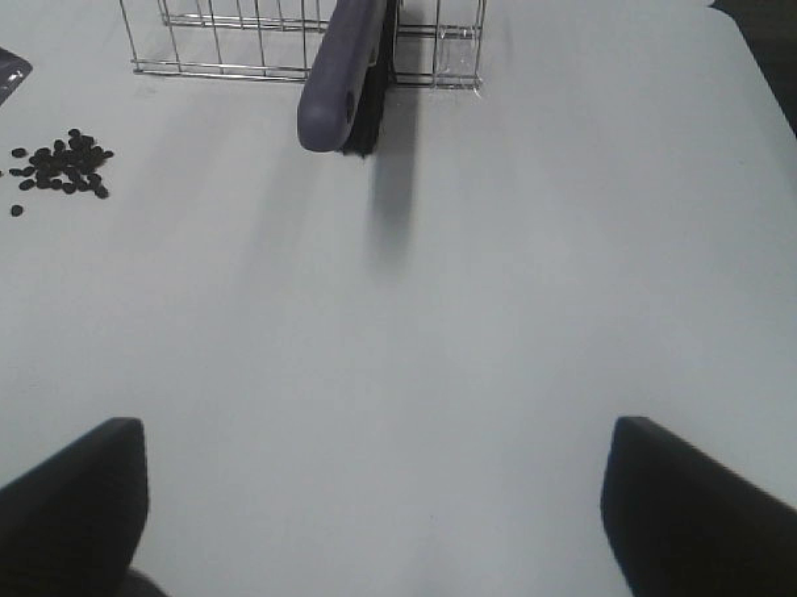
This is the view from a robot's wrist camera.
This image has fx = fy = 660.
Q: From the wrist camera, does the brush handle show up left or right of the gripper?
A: left
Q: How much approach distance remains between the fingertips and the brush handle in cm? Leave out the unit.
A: 25.4
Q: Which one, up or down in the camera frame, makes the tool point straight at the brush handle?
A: up
